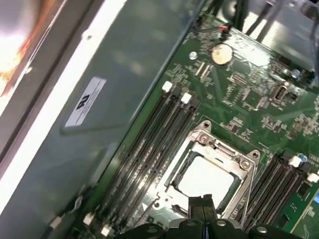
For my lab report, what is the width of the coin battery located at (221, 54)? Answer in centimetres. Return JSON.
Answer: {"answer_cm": 2.0}
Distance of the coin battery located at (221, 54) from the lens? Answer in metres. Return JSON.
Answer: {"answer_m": 0.225}
